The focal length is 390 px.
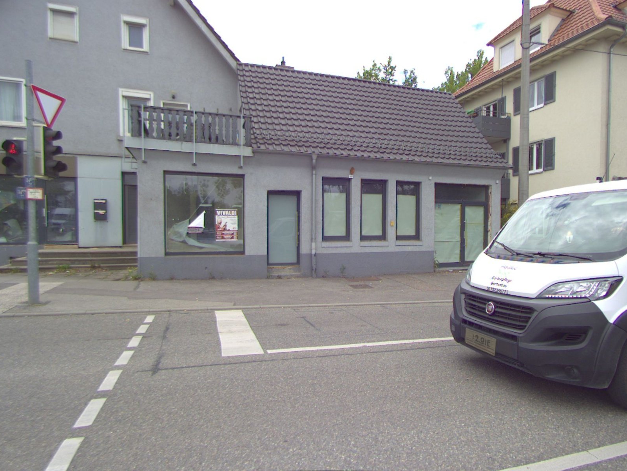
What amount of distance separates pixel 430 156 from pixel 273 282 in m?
6.74

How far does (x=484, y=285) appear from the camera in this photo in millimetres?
4033

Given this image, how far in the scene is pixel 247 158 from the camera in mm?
10894

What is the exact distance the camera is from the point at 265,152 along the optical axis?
10890 millimetres

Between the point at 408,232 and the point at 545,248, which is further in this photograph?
the point at 408,232

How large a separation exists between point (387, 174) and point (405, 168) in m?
0.66

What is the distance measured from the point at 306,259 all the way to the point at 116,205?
7.18 metres

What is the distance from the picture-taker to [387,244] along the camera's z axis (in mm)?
12352

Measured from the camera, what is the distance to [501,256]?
13.7 feet

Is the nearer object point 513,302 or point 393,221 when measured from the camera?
point 513,302

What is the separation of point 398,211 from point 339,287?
434 cm

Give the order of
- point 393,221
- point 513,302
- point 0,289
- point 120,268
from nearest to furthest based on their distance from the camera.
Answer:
point 513,302
point 0,289
point 120,268
point 393,221

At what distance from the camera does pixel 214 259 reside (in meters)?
10.8

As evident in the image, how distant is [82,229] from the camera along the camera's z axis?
1346cm

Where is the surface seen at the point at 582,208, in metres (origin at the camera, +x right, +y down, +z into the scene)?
(3.77, -0.36, 5.22)

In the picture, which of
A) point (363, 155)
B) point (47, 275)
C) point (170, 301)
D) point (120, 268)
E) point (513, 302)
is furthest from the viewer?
point (363, 155)

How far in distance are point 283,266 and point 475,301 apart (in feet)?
25.7

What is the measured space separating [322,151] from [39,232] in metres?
9.81

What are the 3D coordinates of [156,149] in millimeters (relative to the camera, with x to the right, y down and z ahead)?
(-4030, -2117, 10169)

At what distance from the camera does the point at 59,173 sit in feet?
43.7

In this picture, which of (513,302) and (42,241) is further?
(42,241)

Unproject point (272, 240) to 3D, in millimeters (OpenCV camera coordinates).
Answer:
(-1213, 153, 11515)

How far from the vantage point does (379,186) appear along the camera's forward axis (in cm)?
1241
